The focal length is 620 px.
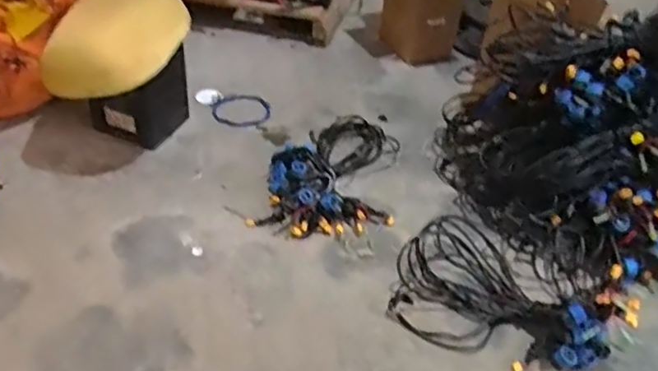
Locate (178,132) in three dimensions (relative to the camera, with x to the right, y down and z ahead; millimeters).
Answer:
(-375, -131, 1540)

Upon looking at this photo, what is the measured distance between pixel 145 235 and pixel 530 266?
30.64 inches

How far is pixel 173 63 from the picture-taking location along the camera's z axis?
56.64 inches

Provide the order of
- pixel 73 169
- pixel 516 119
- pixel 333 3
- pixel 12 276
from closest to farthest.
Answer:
1. pixel 12 276
2. pixel 516 119
3. pixel 73 169
4. pixel 333 3

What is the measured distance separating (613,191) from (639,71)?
23.7 centimetres

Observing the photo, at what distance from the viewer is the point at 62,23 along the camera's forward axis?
137.0 centimetres

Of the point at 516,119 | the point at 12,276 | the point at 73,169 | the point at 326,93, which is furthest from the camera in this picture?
the point at 326,93

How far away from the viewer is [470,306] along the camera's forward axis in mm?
1164

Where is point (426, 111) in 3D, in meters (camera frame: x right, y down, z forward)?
(0.260, -0.197, 1.650)

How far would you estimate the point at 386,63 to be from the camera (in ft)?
6.042

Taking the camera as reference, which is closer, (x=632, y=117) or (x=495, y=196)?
(x=632, y=117)

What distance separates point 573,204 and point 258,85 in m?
0.889

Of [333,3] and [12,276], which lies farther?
[333,3]

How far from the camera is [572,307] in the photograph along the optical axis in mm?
1029

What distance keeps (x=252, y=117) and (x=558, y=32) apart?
0.744 meters

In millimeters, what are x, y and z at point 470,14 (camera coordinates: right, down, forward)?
(462, -560, 2029)

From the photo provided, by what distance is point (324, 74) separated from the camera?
177.3 centimetres

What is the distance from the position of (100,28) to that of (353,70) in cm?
73.9

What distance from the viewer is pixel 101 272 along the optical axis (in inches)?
46.20

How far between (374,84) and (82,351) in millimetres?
1065

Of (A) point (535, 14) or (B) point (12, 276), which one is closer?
(B) point (12, 276)

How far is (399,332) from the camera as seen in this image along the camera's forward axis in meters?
1.124

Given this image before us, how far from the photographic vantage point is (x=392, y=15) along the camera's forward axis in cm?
180.3
